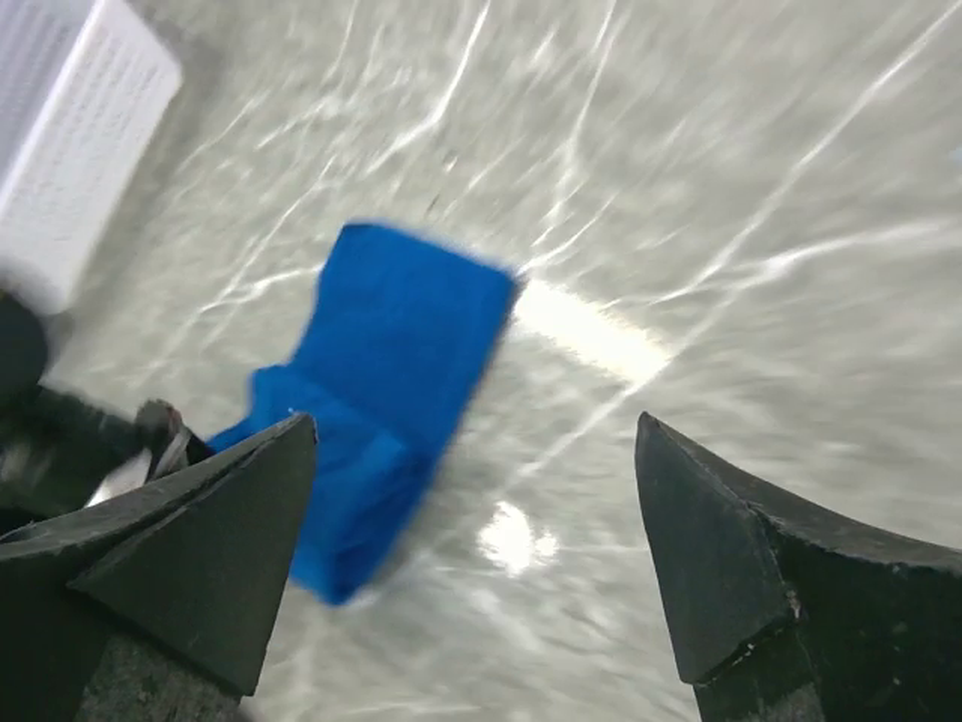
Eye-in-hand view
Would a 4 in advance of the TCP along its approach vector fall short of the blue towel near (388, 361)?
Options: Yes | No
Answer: Yes
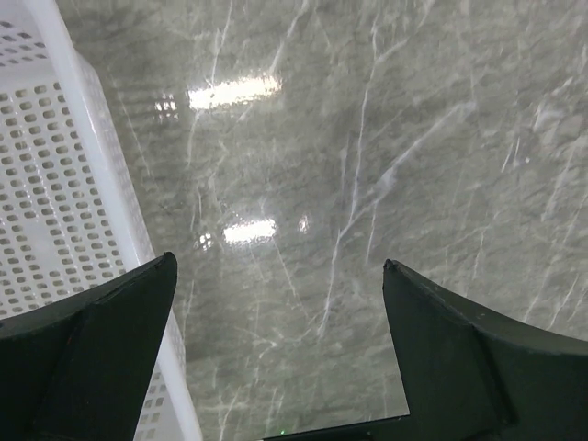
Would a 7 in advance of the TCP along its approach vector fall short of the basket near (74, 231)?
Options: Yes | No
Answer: No
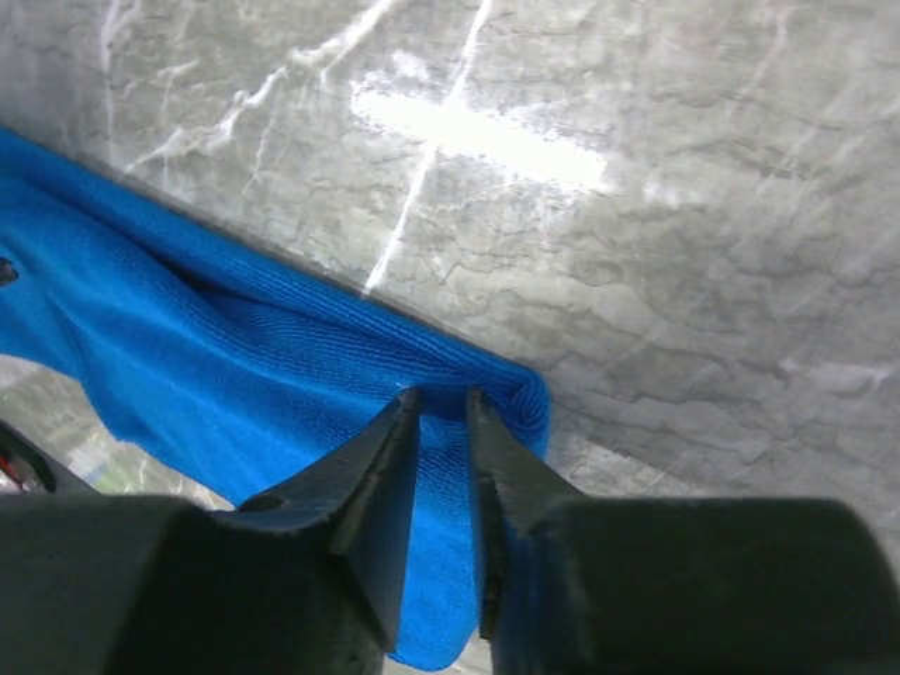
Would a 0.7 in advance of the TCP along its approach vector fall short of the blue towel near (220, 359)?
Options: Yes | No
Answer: Yes
